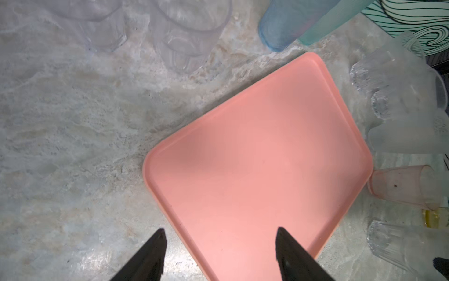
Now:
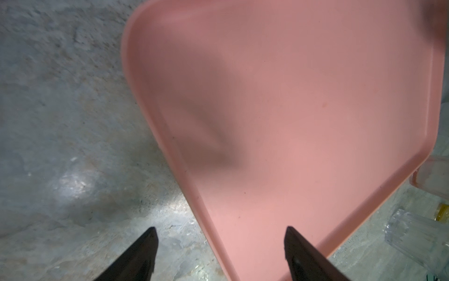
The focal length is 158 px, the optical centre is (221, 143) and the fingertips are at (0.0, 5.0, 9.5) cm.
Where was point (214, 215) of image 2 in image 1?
[203, 250]
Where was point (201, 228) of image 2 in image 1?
[196, 261]
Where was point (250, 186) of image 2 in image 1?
[224, 225]
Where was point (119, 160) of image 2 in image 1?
[143, 225]
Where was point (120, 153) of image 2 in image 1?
[144, 221]
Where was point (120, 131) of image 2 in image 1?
[143, 209]
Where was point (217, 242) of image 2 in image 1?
[208, 270]
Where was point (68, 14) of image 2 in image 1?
[119, 162]
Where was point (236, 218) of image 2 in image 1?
[219, 250]
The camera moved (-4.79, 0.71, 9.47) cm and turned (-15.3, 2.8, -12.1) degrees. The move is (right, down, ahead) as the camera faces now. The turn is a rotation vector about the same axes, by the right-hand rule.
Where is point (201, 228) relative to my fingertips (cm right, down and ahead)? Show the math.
Match in image 1: (196, 261)
Lens distortion: small, but non-square pixels can throw off triangulation
Estimated depth ≈ 12.8 cm
Right of the camera ≈ -1.6 cm
Down from the camera ≈ 6.5 cm
Offset = (right, down, depth) - fingertips = (-1.6, 6.5, 12.8) - (0.0, 5.0, 9.5) = (-1.6, 1.5, 3.3) cm
If I closed now, would that point be between the fingertips? no
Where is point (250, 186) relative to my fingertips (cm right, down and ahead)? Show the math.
Match in image 1: (224, 225)
Lens distortion: small
With the camera's turn undone = (224, 225) rotated by (15.3, -2.8, 12.1) degrees = (205, 176)
Parallax in x = 205 - 250 = -45 px
Pixels from centre = 205 - 221 = -16 px
Depth = (focal length * move right - pixels from centre * move ahead) / parallax = (158 * (-4.79) - (-16) * 9.47) / (-45) = (-756.82 - (-151.52)) / (-45) = -605.3 / (-45) = 13.5 cm
Right of the camera ≈ 2.4 cm
Down from the camera ≈ 3.4 cm
Offset = (right, down, depth) - fingertips = (2.4, 3.4, 13.5) - (0.0, 5.0, 9.5) = (2.4, -1.6, 4.0) cm
If I closed now, would that point be between the fingertips? no
